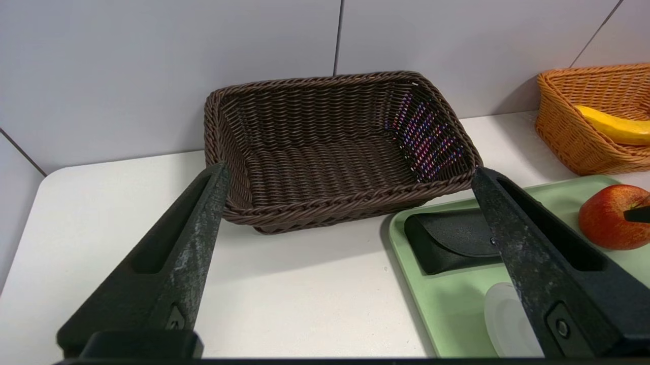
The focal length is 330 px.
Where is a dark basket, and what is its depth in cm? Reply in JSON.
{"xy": [335, 213], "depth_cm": 33.9}
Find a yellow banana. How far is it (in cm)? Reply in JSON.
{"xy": [615, 129], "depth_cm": 50.8}
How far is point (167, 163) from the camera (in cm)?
46.4
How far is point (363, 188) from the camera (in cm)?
44.2
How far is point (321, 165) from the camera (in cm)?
46.4
